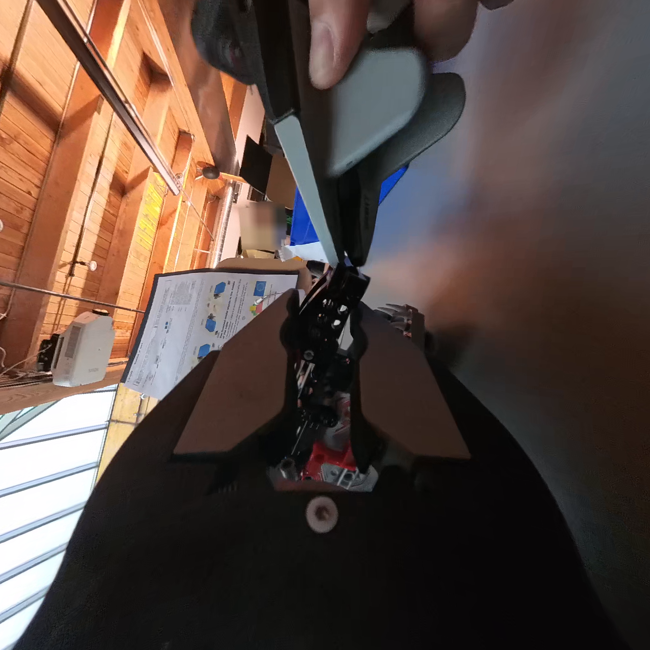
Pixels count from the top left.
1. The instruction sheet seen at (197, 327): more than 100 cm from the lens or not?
No.
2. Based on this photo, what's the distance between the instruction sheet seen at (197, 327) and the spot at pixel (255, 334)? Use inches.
20.8 in.
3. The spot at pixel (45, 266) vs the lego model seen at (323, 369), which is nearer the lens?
The lego model seen at (323, 369).
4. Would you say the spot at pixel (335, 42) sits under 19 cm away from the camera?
Yes.
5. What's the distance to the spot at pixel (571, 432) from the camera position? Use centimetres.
8.2 cm.
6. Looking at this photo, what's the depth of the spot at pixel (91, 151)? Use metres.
3.122 m.
